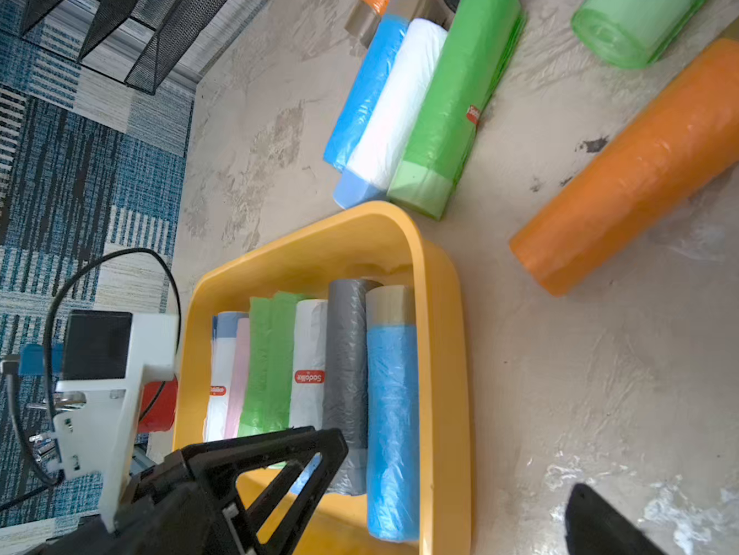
**Question:** If the robot moves its gripper to the right, does the gripper move away from the grey roll located at (348,323)?
**Answer:** yes

**Question:** Down or up — which way should the gripper shift in the frame to approach the white roll located at (381,147)?
**Answer:** up

**Question:** Direction in the image for moving the white roll located at (381,147) to the blue roll located at (392,29)? Answer up or down.
**Answer:** up

**Question:** Using the wrist camera's axes, express the position of the grey roll located at (348,323) relative to the blue roll located at (392,29) as left/right, up/down and forward/back distances. Report lengths in meters. Positive means right and down and forward.
**Answer:** (-0.035, +0.228, -0.019)

